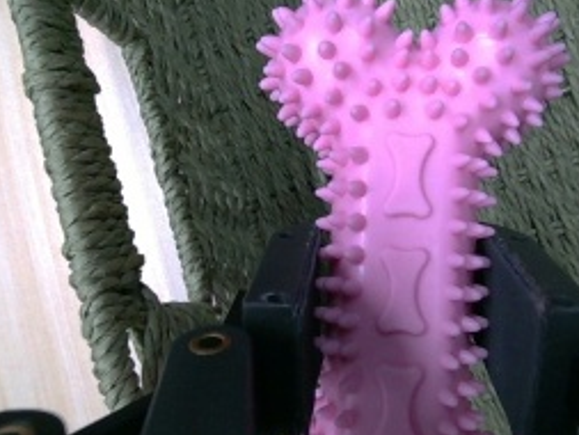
the spot at pixel (x=220, y=170) further from lens than the pink toy located at (x=410, y=225)
Answer: yes
What distance is the spot at pixel (x=131, y=156) from the camera at, in cm? Leave out the unit.
Answer: 23.9
Estimate the real-world distance between the spot at pixel (x=410, y=344) and the pink toy located at (x=410, y=225). Use cm. Leave out the unit.
Answer: 1.7
